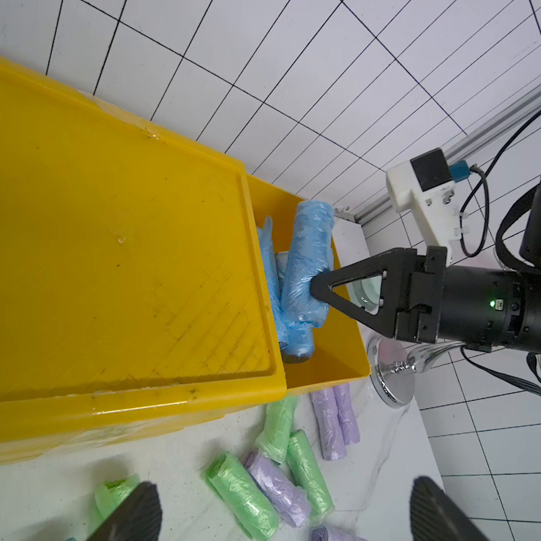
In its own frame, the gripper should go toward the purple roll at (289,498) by 0.02 metres to the right and 0.32 metres down.
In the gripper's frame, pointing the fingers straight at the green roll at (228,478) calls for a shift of 0.05 metres to the left and 0.26 metres down.
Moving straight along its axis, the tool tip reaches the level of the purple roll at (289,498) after 0.21 metres.
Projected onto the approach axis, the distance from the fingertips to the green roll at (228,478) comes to 0.20 metres.
